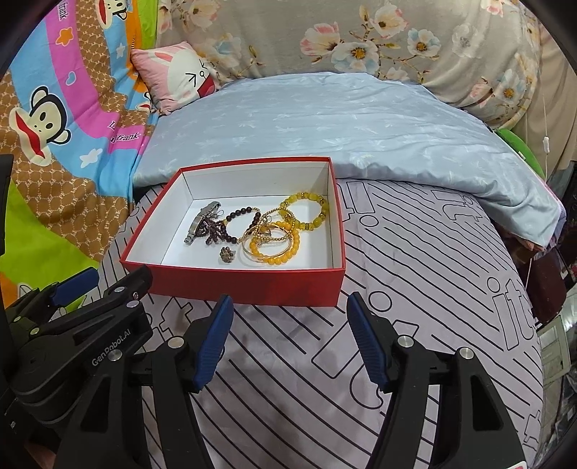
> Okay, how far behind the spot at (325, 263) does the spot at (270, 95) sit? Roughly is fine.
41 cm
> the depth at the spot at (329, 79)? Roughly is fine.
76 cm
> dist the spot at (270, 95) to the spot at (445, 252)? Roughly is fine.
72 cm
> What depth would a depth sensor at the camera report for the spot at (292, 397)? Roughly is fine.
16 cm
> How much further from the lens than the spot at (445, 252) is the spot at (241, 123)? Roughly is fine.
23 cm
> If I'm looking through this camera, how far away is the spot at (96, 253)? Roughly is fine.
32 cm
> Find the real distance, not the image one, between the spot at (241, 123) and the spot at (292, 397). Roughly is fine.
53 cm
